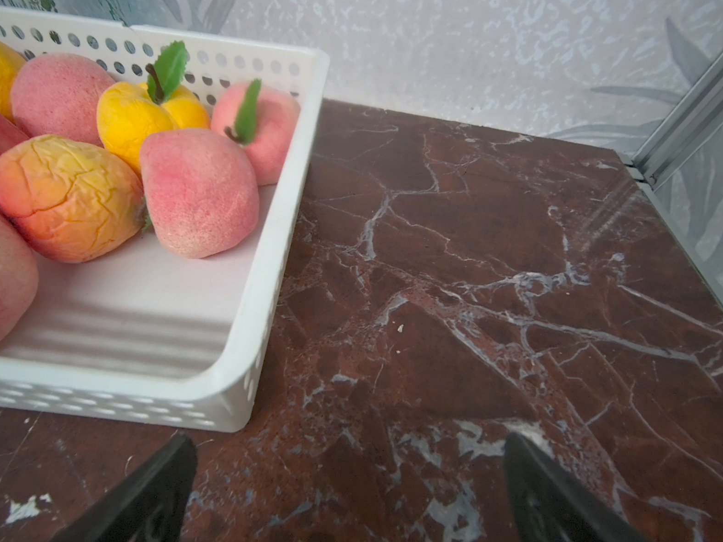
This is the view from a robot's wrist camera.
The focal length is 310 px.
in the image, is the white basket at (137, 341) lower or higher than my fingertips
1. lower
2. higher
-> 2
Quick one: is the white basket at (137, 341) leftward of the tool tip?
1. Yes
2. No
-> 1
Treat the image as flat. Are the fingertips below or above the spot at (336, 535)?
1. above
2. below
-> 1
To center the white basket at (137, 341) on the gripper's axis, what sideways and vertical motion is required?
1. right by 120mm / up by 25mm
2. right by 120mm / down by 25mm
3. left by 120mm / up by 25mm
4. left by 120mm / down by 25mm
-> 4
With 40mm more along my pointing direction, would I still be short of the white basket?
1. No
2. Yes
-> 2
